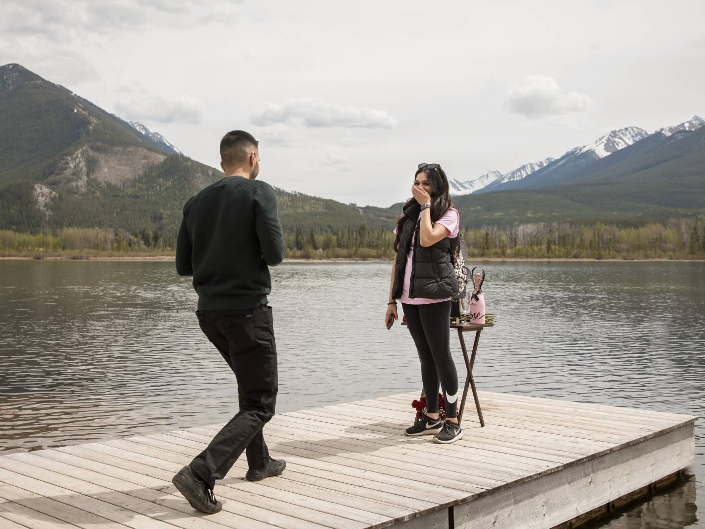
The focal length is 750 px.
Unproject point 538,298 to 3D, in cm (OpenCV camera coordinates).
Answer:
(1222, 227, 4961)

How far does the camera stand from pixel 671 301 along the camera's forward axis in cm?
4616

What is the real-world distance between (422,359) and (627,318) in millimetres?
31171

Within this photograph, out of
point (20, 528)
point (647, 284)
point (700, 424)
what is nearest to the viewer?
point (20, 528)

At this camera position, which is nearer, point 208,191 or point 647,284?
point 208,191

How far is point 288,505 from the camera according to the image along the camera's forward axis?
5.27 m

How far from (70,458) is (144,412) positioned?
8.01 m

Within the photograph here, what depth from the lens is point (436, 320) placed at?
6.90 meters

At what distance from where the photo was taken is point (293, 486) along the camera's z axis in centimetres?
580

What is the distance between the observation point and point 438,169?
279 inches

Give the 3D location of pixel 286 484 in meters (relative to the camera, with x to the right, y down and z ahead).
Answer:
(-0.51, 1.71, 5.85)

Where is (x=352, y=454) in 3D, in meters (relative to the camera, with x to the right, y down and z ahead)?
(0.00, 1.73, 6.82)

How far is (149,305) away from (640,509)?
125 ft

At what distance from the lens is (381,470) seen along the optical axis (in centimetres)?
629

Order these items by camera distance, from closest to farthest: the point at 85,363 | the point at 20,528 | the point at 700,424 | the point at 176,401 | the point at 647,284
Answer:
1. the point at 20,528
2. the point at 700,424
3. the point at 176,401
4. the point at 85,363
5. the point at 647,284

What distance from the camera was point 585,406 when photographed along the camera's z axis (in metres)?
9.50

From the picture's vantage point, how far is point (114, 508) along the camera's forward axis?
17.0ft

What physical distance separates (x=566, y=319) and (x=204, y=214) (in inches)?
1264

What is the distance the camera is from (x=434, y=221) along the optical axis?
23.0 feet

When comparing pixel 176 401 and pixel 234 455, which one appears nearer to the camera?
pixel 234 455

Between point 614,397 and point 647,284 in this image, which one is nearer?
point 614,397

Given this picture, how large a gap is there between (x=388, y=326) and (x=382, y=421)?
175cm

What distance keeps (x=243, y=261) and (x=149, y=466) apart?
2.37m
